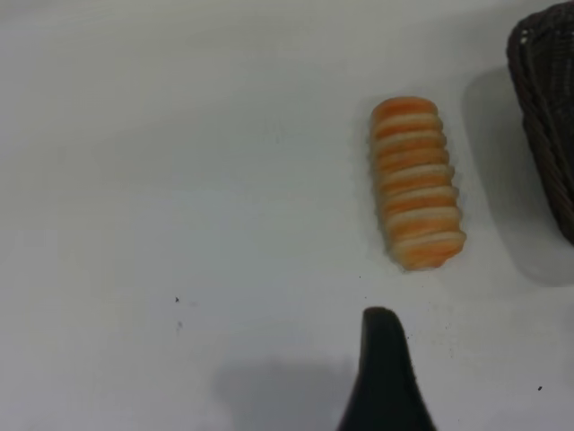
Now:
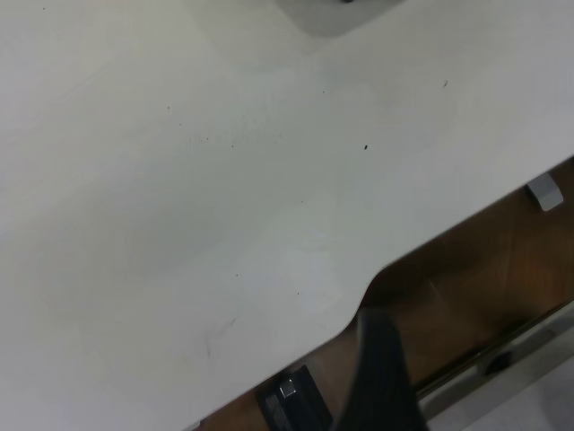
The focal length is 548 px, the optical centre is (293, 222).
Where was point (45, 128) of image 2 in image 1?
[241, 262]
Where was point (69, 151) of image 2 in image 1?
[256, 291]
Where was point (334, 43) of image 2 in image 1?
[535, 270]
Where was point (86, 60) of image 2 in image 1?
[296, 209]
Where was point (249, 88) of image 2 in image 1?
[437, 287]
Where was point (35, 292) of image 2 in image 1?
[187, 416]
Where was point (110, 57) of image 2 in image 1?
[318, 212]
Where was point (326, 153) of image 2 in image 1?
[492, 382]
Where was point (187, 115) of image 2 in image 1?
[370, 293]
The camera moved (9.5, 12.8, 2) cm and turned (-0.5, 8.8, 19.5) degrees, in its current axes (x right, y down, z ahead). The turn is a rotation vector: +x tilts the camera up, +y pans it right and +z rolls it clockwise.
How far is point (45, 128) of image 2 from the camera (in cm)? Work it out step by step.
Match in image 1: (241, 262)
Lens distortion: small
Without the rotation = (241, 262) rotated by (0.5, -8.8, -19.5) degrees = (172, 288)
Parallax in y = 288 - 128 = 160 px
Pixels from centre = 288 - 222 = 66 px
Depth = (focal length * move down - pixels from centre * move ahead) / parallax = (548 * 12.8 - 66 * 2) / 160 = (7014.4 - 132) / 160 = 6882.4 / 160 = 43.0 cm
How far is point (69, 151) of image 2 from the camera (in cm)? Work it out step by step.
Match in image 1: (256, 291)
Lens distortion: small
Without the rotation = (256, 291) rotated by (0.5, -8.8, -19.5) degrees = (197, 310)
Parallax in y = 310 - 151 = 159 px
Pixels from centre = 310 - 222 = 88 px
Depth = (focal length * move down - pixels from centre * move ahead) / parallax = (548 * 12.8 - 88 * 2) / 159 = (7014.4 - 176) / 159 = 6838.4 / 159 = 43.0 cm
